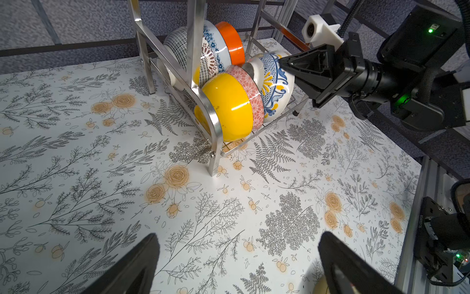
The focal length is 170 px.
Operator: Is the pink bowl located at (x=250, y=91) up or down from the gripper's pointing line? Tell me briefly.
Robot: It's up.
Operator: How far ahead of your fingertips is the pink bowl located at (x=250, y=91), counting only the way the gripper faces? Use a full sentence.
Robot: The gripper's remaining advance to be level with the pink bowl located at (x=250, y=91) is 200 mm.
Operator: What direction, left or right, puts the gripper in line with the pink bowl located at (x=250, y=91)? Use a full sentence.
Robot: Horizontally, the pink bowl located at (x=250, y=91) is offset from the gripper to the right.
